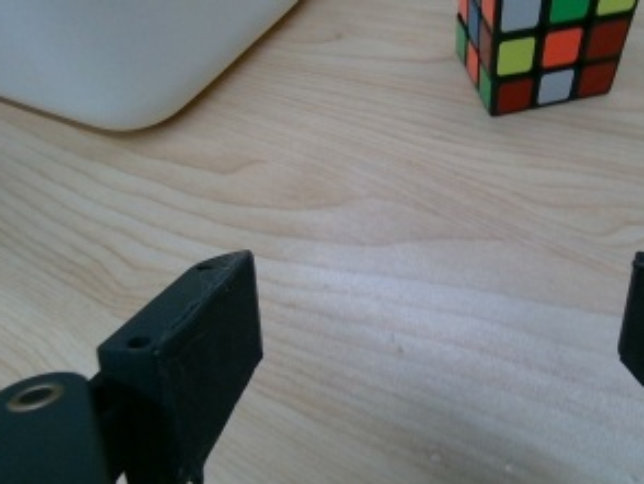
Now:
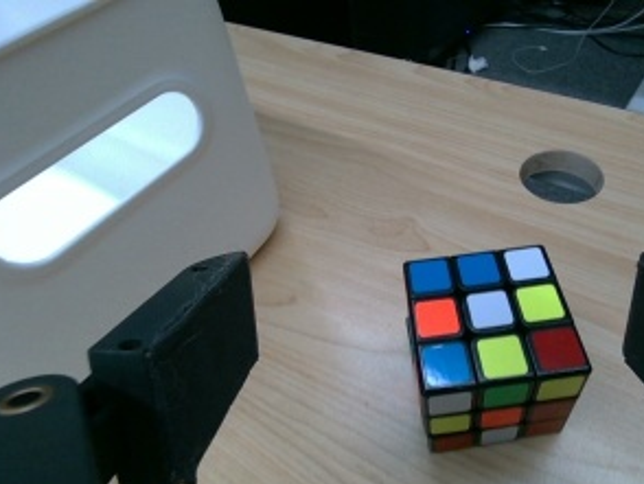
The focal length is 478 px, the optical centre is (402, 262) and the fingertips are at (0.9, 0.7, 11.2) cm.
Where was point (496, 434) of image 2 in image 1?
[552, 86]
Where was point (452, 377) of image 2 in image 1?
out of view
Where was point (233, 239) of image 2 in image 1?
out of view
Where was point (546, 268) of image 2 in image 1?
out of view
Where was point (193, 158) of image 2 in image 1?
out of view
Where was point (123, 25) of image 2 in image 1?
out of view
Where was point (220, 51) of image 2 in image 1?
out of view
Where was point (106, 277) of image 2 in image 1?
out of view
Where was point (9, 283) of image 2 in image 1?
out of view
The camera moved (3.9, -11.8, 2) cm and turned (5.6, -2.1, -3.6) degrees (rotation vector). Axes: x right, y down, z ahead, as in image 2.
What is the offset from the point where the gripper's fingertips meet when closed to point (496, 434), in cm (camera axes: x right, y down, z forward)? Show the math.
In image 1: (552, 86)
Lens distortion: small
Corrected for the turn = (552, 86) rotated by (-5.6, 2.1, 3.6) degrees = (576, 146)
Parallax in y = 146 - 434 = -288 px
Pixels from centre = 146 - 262 = -116 px
Depth = (focal length * move down - pixels from centre * move ahead) / parallax = (478 * (-11.8) - (-116) * 2) / (-288) = (-5640.4 - (-232)) / (-288) = -5408.4 / (-288) = 18.8 cm
Right of the camera = (x - centre x) * depth / focal length = (496 - 402) * 18.8 / 478 = 3.7 cm
Down from the camera = (y - centre y) * depth / focal length = (434 - 262) * 18.8 / 478 = 6.8 cm
From the fingertips = (right, down, depth) - fingertips = (3.7, 6.8, 18.8) - (0.9, 0.7, 11.2) = (2.8, 6.1, 7.6) cm
Between the fingers? no
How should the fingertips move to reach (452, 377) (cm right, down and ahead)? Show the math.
In image 1: out of view, so can't triangulate
Estimated depth ≈ 15.2 cm
Right of the camera = (x - centre x) * depth / focal length = (452 - 402) * 15.2 / 478 = 1.6 cm
Down from the camera = (y - centre y) * depth / focal length = (377 - 262) * 15.2 / 478 = 3.7 cm
From the fingertips = (right, down, depth) - fingertips = (1.6, 3.7, 15.2) - (0.9, 0.7, 11.2) = (0.7, 3.0, 4.0) cm
Between the fingers? no
